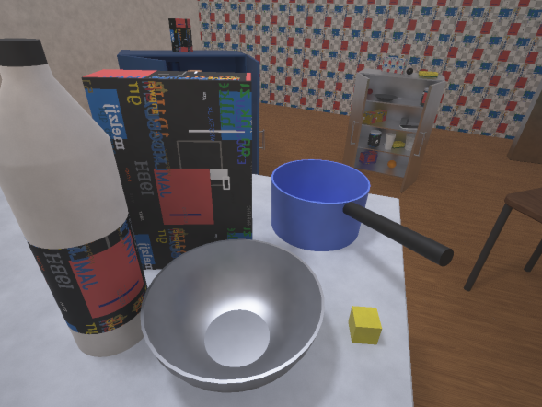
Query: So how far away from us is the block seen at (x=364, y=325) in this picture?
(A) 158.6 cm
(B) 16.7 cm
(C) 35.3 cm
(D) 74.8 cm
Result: (C) 35.3 cm
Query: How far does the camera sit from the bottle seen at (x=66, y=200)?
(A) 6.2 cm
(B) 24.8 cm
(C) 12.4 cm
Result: (B) 24.8 cm
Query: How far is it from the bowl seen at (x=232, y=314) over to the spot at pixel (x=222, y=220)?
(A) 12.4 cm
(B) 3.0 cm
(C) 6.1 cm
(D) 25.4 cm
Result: (A) 12.4 cm
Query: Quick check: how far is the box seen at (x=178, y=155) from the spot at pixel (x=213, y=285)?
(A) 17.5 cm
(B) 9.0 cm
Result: (A) 17.5 cm
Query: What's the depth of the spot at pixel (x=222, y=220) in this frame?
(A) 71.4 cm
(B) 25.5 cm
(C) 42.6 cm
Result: (C) 42.6 cm
